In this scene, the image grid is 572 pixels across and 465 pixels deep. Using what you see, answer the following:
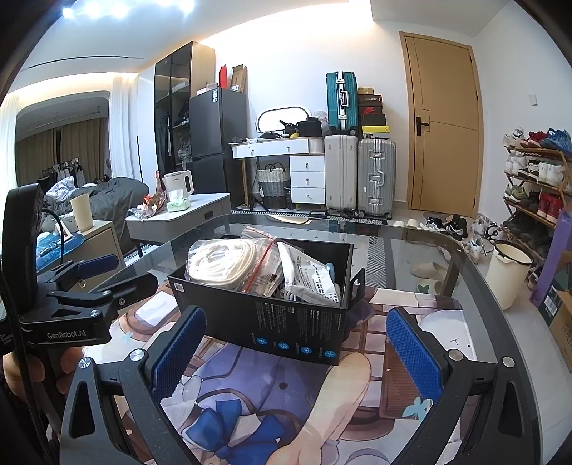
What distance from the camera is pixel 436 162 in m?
1.89

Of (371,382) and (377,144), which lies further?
(377,144)

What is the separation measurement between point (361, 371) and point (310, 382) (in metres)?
0.05

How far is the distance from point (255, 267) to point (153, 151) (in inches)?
130.27

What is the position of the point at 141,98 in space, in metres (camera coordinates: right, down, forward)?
(-2.359, -2.277, 2.103)

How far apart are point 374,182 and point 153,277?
1.92m

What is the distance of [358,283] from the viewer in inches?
8.64

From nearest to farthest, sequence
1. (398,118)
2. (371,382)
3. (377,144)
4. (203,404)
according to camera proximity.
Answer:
(203,404)
(371,382)
(377,144)
(398,118)

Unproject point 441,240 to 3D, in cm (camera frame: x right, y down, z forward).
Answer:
(35.3, -1.9, 45.1)

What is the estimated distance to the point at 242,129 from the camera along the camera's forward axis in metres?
2.29

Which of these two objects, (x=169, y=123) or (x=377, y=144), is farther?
(x=169, y=123)

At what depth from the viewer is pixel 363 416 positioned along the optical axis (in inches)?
5.14

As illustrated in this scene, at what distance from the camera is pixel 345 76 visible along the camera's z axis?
148.7 cm

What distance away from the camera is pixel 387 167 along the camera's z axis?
169.1cm

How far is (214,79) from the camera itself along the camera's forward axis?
2101 mm

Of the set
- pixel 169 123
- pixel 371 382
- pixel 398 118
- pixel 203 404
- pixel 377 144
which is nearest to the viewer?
pixel 203 404

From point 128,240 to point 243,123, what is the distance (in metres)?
1.83

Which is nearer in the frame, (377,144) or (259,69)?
(377,144)

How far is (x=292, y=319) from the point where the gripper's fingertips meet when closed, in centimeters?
4.4

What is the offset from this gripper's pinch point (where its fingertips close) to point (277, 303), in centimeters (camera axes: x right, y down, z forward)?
(-1.6, 0.6, 3.5)

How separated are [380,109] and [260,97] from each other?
56.14 inches

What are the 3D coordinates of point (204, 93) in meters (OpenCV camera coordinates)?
(-1.037, -1.733, 1.845)

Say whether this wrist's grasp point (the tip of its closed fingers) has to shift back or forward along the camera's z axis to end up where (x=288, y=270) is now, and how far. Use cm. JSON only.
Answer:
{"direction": "forward", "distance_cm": 6.2}

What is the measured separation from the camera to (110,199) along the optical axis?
1326mm

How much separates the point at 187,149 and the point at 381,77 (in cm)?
244.2

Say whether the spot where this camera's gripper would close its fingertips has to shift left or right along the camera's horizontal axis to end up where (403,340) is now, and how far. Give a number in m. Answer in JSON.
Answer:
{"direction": "right", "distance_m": 0.048}

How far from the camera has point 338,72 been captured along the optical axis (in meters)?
1.48
